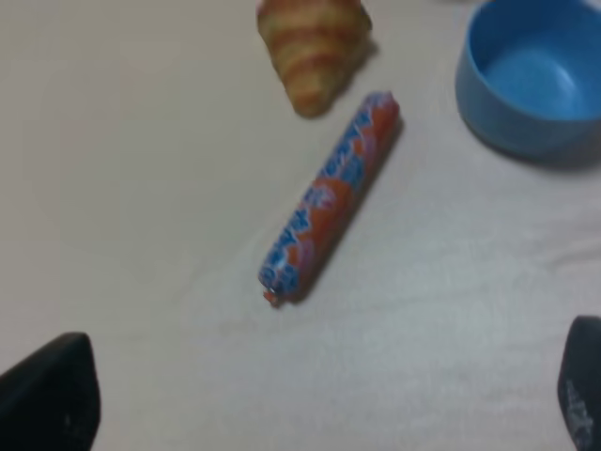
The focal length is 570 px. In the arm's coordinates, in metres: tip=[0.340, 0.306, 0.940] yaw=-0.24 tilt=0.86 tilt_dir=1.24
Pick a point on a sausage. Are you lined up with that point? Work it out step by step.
Sausage: at (305, 240)
Spot straight below the gripper: below the picture
Gap right in the picture ~ 0.019 m
Gap up in the picture ~ 0.121 m
Picture right, in the arm's axes = (cos(yaw), sin(yaw)) = (cos(-0.24), sin(-0.24)) = (0.971, -0.238)
Picture up, in the arm's axes = (-sin(yaw), cos(yaw)) = (0.238, 0.971)
Move = gap right * picture right + gap up * picture up = 0.019 * (0.971, -0.238) + 0.121 * (0.238, 0.971) = (0.047, 0.113) m
Target = tip + move = (0.340, 0.306) + (0.047, 0.113) = (0.387, 0.419) m
Distance to move = sqrt(0.047**2 + 0.113**2) = 0.122 m
Lined up (within 0.02 m)? 0.122 >= 0.02, so no
